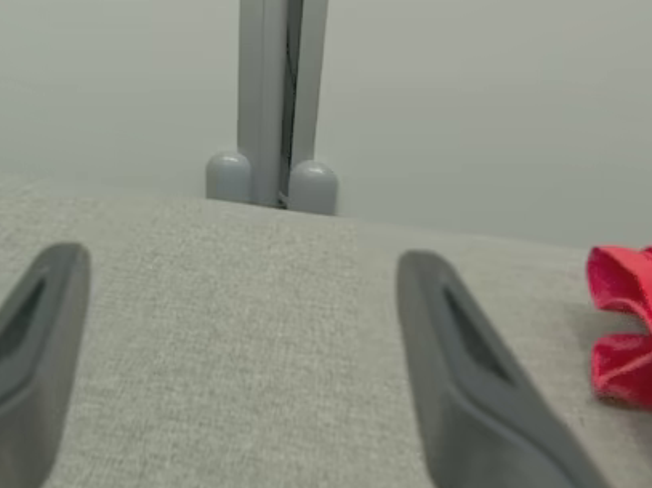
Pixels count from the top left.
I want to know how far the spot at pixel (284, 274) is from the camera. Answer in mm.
303mm
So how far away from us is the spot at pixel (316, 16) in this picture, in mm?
564mm
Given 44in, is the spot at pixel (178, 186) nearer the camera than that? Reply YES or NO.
YES
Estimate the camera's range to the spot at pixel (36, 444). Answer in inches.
3.2in
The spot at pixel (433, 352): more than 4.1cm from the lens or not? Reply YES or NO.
YES
